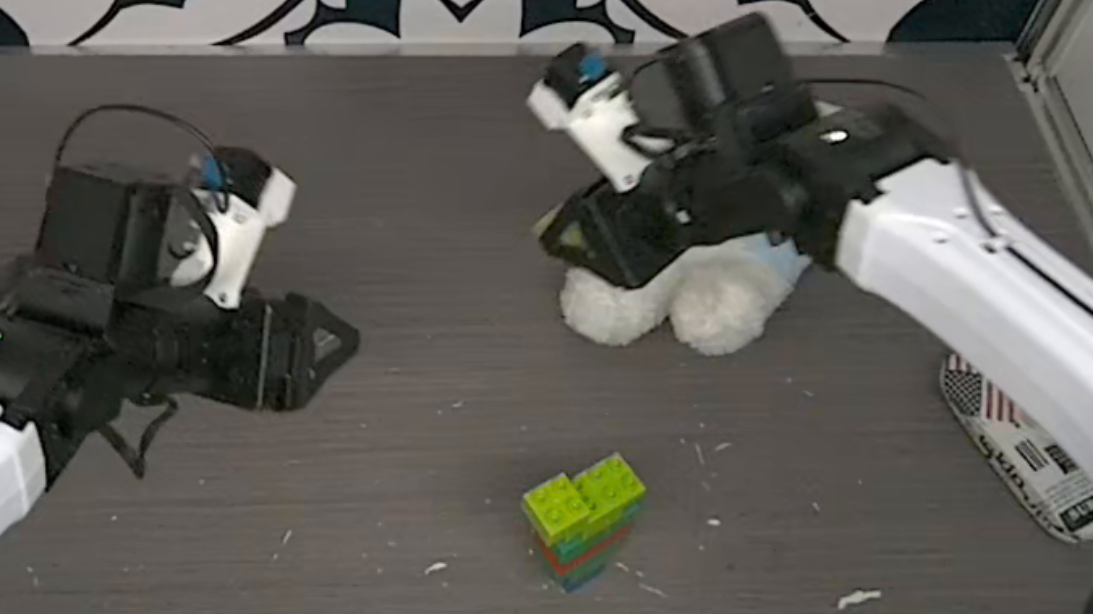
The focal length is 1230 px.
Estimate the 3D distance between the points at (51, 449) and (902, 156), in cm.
42.7
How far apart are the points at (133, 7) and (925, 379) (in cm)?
80.7
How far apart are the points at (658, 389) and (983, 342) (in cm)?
47.5
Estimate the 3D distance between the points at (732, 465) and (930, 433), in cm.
16.4
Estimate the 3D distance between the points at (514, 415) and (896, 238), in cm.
47.5
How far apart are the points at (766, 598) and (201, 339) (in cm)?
47.7
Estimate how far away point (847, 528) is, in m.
0.92
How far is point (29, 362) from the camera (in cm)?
55.9
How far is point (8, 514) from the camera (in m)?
0.54
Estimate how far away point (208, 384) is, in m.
0.69
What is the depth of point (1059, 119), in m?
1.25
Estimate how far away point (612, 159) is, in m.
0.76
